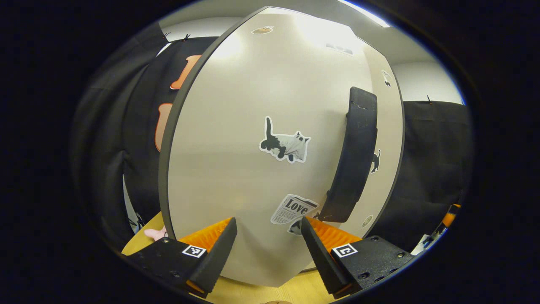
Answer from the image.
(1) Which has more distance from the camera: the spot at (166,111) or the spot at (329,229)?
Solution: The spot at (166,111).
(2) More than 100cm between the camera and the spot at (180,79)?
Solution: No.
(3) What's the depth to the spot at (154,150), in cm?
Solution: 51.6cm.
